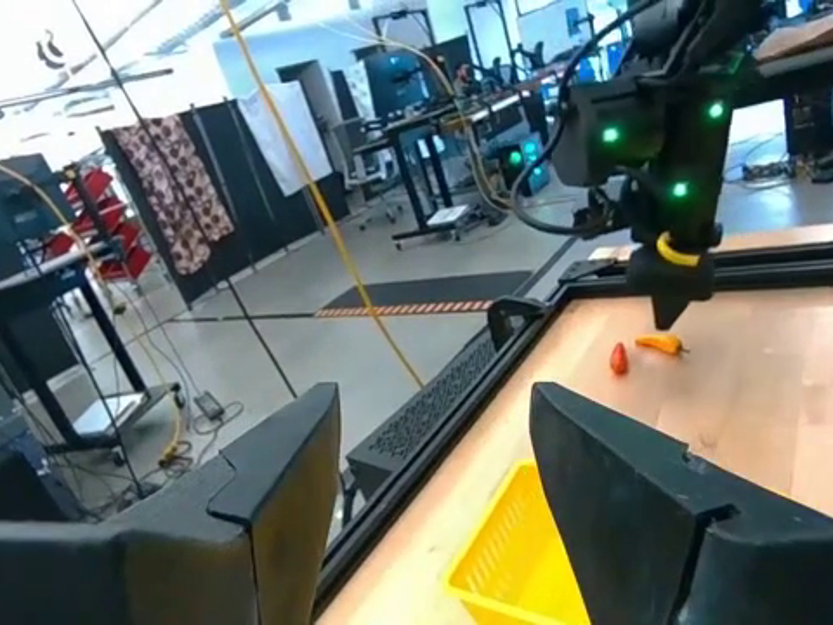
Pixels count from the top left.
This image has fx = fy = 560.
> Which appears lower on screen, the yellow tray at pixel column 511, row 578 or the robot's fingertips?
the yellow tray at pixel column 511, row 578
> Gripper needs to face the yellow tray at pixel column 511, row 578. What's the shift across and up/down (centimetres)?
right by 6.2 cm, then down by 20.7 cm
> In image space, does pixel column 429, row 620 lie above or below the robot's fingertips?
below
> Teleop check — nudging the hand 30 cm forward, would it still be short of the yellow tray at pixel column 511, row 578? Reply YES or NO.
NO
